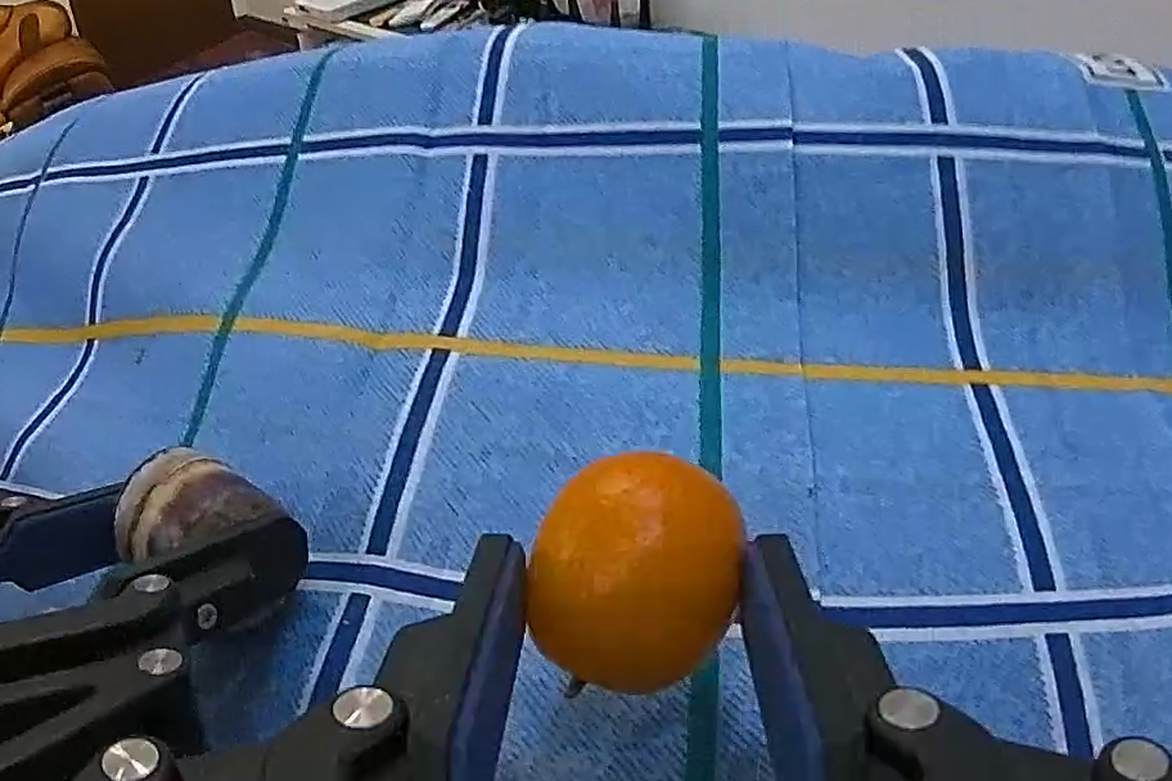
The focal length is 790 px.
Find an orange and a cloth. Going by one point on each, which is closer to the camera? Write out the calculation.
Orange: pixel (643, 538), depth ≈ 11.4 cm
Cloth: pixel (936, 301), depth ≈ 22.4 cm
Comparison: 11.4 < 22.4
Closer to the camera: orange
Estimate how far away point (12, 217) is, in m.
0.290
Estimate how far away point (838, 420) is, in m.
0.199
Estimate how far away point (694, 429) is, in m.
0.200
